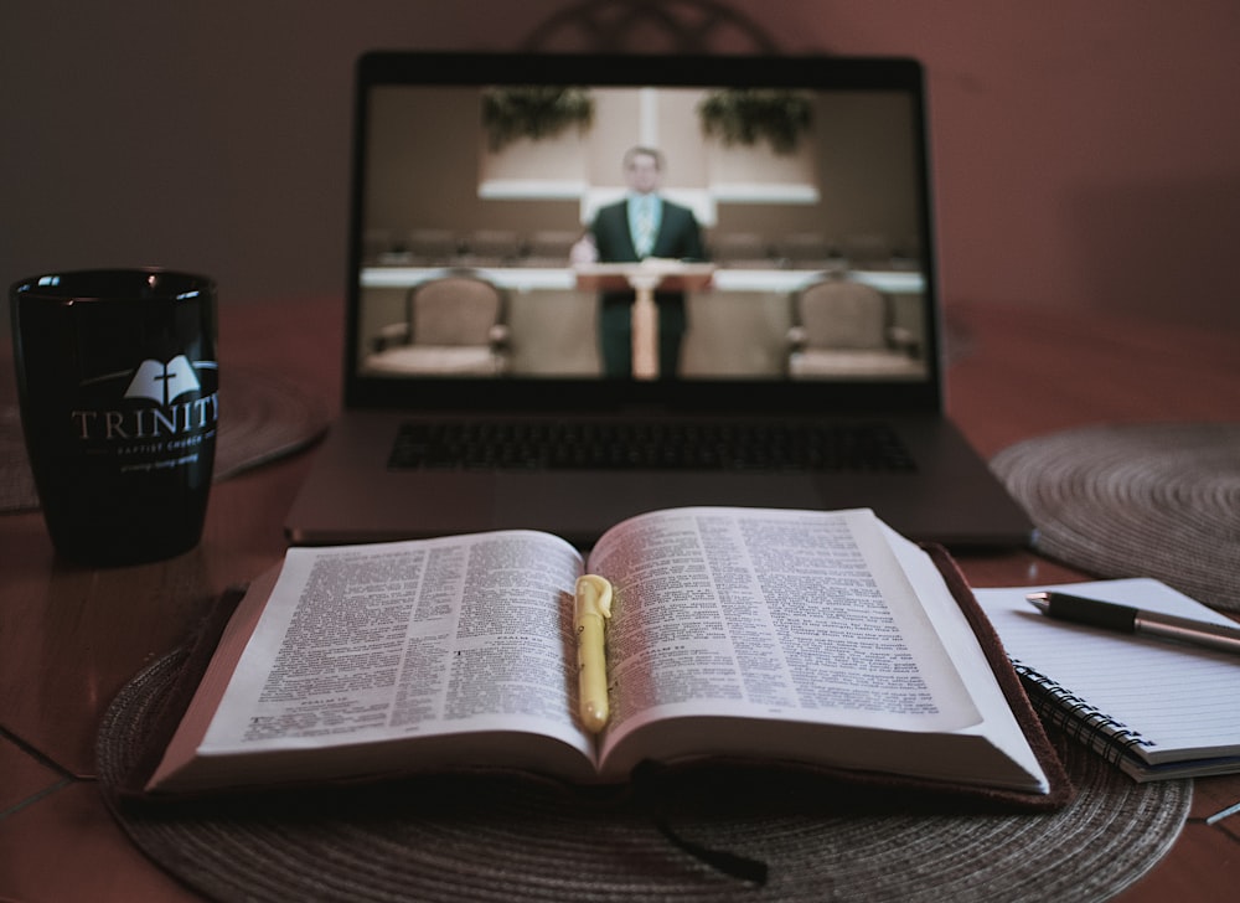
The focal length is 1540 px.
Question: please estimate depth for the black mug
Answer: 25.9 inches

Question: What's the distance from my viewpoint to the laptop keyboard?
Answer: 32.6 inches

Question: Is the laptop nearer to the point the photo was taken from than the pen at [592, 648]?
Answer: No

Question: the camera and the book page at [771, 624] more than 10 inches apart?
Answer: Yes

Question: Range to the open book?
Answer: 21.8 inches

